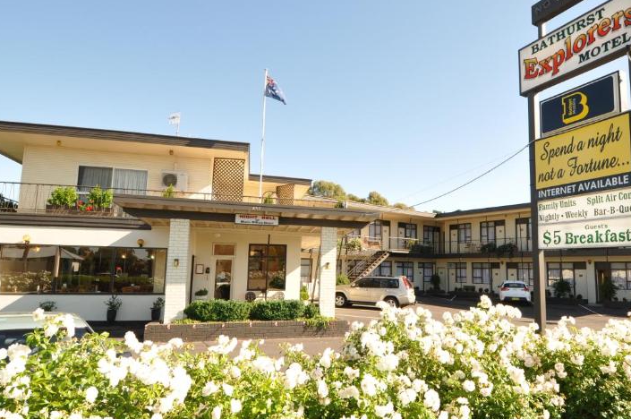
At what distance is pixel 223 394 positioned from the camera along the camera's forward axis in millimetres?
2836

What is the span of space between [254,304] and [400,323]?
11.0 m

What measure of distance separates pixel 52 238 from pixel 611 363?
18732 mm

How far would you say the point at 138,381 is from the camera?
2872mm

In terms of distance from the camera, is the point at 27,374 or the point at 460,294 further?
the point at 460,294

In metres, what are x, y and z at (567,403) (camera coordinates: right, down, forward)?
(2.35, 1.82, 3.63)

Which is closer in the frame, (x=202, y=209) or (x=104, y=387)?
(x=104, y=387)

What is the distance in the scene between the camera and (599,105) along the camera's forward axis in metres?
6.31

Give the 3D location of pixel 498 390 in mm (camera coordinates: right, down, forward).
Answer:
(1479, 1469, 3208)

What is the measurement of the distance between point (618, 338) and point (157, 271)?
16.9 m

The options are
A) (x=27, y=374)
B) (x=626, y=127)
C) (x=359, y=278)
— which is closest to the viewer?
(x=27, y=374)

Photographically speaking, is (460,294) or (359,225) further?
(460,294)

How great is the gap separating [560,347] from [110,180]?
67.0ft

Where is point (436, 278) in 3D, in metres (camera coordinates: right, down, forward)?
(10.58, 6.07, 35.30)

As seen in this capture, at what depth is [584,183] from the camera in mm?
6325

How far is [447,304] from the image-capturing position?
2650 cm

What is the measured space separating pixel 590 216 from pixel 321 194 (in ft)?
171

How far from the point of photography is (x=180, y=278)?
46.6ft

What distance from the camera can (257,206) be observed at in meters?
14.7

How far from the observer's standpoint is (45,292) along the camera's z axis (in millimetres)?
17323

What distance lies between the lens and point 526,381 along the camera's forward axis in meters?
3.53

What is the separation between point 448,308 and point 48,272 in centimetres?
1966

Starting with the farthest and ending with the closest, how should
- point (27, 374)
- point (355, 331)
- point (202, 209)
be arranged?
point (202, 209)
point (355, 331)
point (27, 374)
